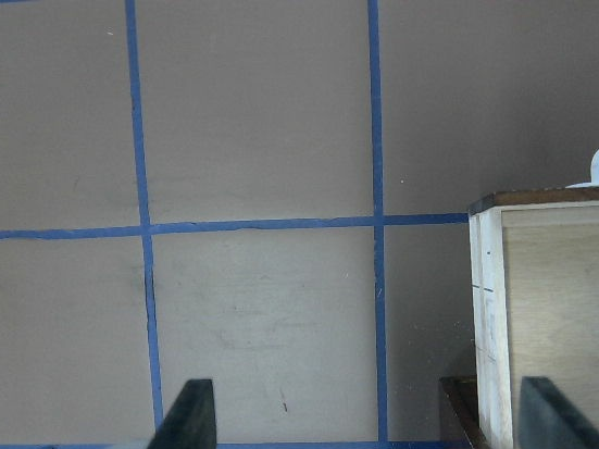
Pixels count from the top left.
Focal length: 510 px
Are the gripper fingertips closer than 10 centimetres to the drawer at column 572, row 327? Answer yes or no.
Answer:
No
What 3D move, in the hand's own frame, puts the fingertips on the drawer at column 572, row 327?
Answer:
16.7 centimetres to the right, 5.9 centimetres down, 22.2 centimetres forward
